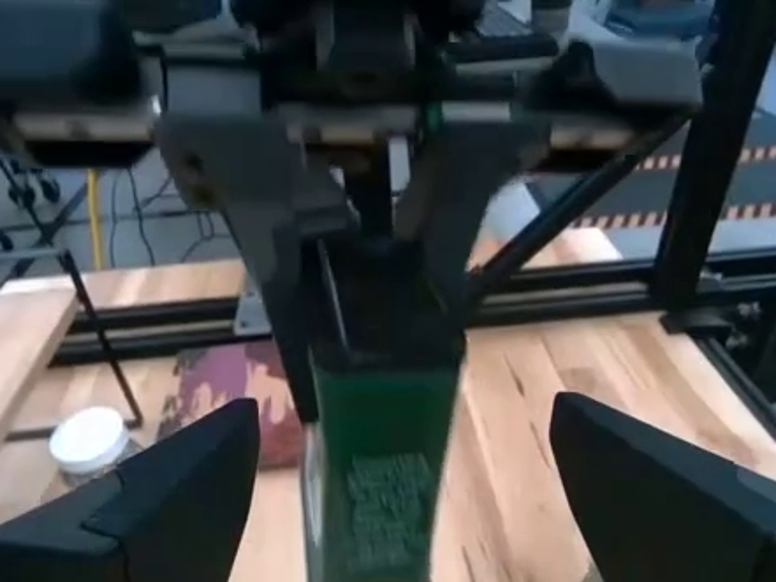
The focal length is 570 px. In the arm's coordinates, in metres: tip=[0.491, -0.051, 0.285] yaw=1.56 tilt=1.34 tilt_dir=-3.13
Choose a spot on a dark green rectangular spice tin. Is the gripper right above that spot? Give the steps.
Dark green rectangular spice tin: pixel (384, 501)
Where the gripper would land: (415, 435)
Offset right in the image ≈ -0.007 m
Offset up in the image ≈ 0.001 m
Image right, in the arm's axes = (cos(yaw), sin(yaw)) = (cos(1.56), sin(1.56)) = (0.011, 1.000)
Image up, in the arm's axes = (-sin(yaw), cos(yaw)) = (-1.000, 0.011)
Move = offset right × image right + offset up × image up = -0.007 × (0.011, 1.000) + 0.001 × (-1.000, 0.011) = (-0.001, -0.007) m
Target = tip + move = (0.491, -0.051) + (-0.001, -0.007) = (0.490, -0.058) m
Length of the move = √((-0.001)² + (-0.007)²) = 0.007 m
Lined up (within 0.02 m)? 0.007 < 0.02, so yes
